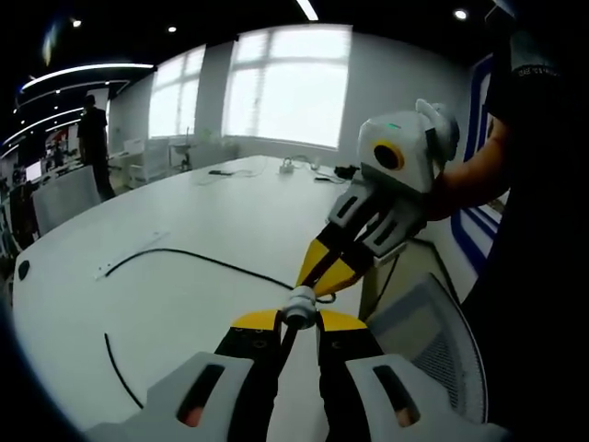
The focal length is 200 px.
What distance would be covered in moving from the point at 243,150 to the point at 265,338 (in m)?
2.940

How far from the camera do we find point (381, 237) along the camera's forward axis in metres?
0.155

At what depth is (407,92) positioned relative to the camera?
1.666 metres

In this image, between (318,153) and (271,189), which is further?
(318,153)

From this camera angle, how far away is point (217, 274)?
40.9cm

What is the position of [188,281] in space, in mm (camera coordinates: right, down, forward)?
(-243, 128, 370)

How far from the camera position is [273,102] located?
7.558ft

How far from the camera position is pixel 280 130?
2.440 meters

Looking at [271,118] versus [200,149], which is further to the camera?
[271,118]

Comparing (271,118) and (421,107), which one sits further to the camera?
(271,118)

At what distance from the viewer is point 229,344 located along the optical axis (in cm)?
7.0

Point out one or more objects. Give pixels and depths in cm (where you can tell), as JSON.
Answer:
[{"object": "gland", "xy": [299, 305], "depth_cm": 10.7}, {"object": "mesh chair", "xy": [423, 342]}]

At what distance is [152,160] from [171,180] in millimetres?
2044

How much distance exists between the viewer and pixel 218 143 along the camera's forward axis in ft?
5.441

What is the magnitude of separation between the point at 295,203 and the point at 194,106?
3.261 meters

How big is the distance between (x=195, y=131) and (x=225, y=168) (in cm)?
229.2

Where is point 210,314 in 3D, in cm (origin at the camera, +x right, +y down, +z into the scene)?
(-16.4, 17.0, 31.0)

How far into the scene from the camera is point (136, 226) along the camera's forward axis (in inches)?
20.24
